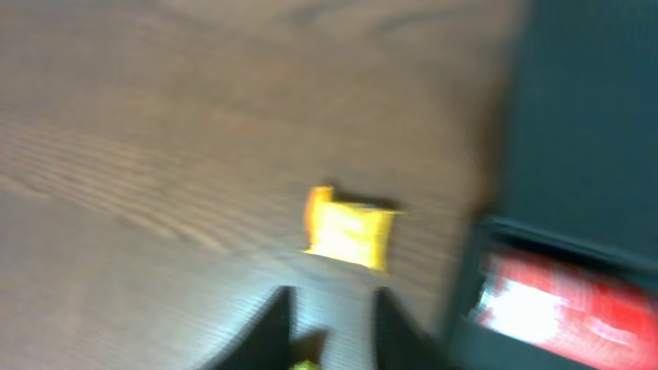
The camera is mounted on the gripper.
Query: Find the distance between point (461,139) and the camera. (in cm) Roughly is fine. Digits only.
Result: 31
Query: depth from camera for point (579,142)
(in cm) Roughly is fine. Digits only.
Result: 25
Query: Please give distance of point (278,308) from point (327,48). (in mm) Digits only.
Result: 307
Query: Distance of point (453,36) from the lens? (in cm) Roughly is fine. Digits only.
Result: 32
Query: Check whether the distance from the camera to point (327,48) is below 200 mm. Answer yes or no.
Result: No
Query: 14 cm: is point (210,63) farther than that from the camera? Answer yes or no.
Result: Yes
